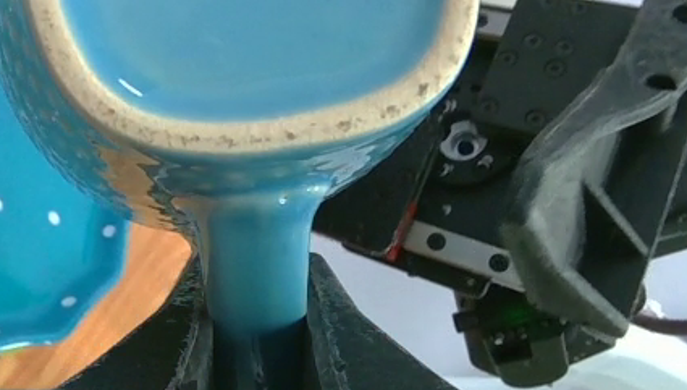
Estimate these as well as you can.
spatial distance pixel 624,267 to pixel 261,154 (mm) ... 144
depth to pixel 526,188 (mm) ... 140
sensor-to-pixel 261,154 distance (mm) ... 81
